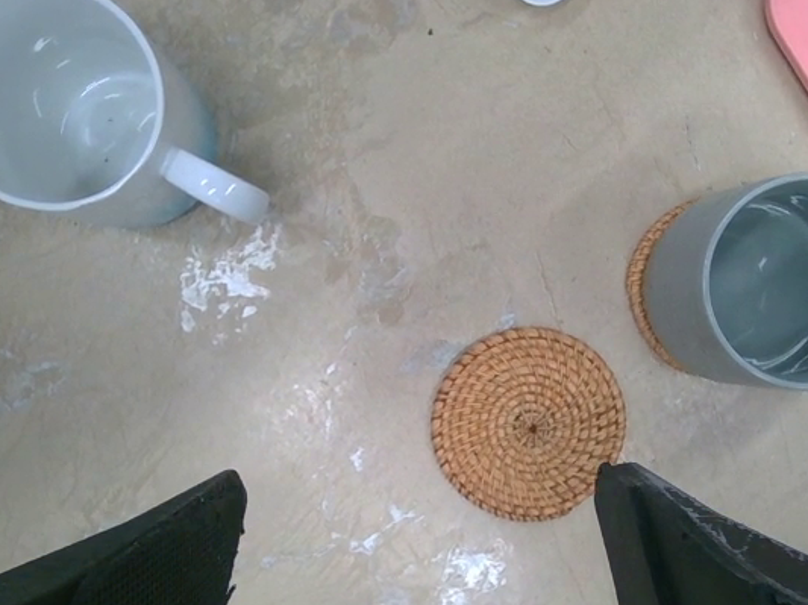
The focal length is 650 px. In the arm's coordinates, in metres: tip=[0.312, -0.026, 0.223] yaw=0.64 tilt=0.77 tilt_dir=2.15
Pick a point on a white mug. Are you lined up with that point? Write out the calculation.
White mug: pixel (70, 119)
Spot straight below the gripper: (428, 391)
Error right in the image ≈ -0.178 m
Error up in the image ≈ 0.139 m
Image right, in the arm's axes = (cos(yaw), sin(yaw)) = (cos(0.64), sin(0.64)) = (0.802, 0.597)
Image up, in the arm's axes = (-sin(yaw), cos(yaw)) = (-0.597, 0.802)
Move = error right * image right + error up * image up = -0.178 * (0.802, 0.597) + 0.139 * (-0.597, 0.802) = (-0.226, 0.005) m
Target = tip + move = (0.312, -0.026) + (-0.226, 0.005) = (0.086, -0.021) m
Distance to move = sqrt((-0.226)^2 + 0.005^2) = 0.226 m
Lined up (within 0.02 m)? 0.226 >= 0.02, so no
